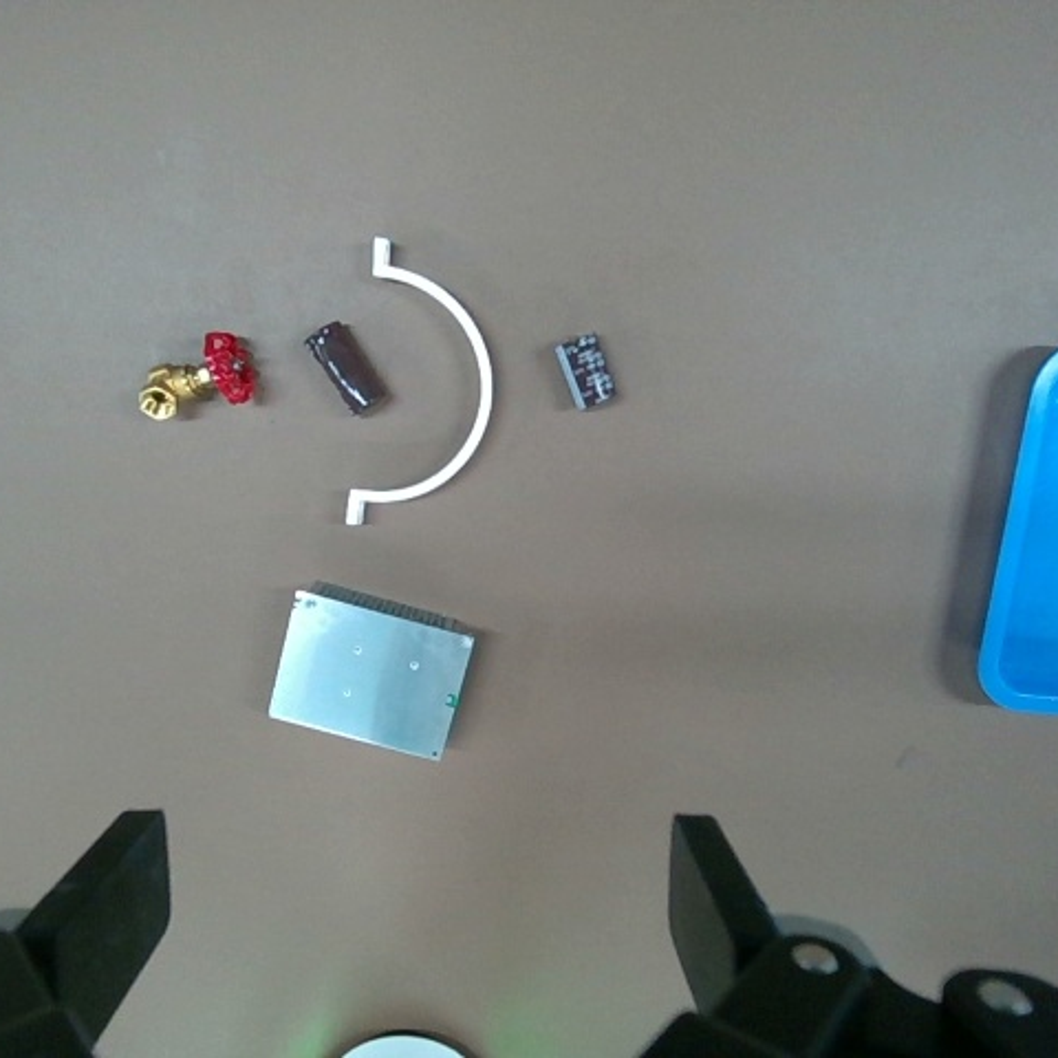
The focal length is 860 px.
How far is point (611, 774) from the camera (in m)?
0.66
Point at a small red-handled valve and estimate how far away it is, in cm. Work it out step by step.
Position in the image: (173, 384)
Edges: (144, 385), (252, 362)
Size in the image = √((252 − 144)² + (385 − 362)²) = 110 px
Actual size ≈ 7.6 cm
Depth = focal length × actual size / size in the image = 860 × 7.6 / 110 = 59.4 cm
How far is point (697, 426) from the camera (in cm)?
60.9
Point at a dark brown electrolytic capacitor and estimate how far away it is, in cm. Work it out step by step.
Position in the image: (336, 347)
Edges: (322, 330), (374, 407)
Size in the image = √((374 − 322)² + (407 − 330)²) = 93 px
Actual size ≈ 6.2 cm
Depth = focal length × actual size / size in the image = 860 × 6.2 / 93 = 57.3 cm
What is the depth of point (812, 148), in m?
0.57
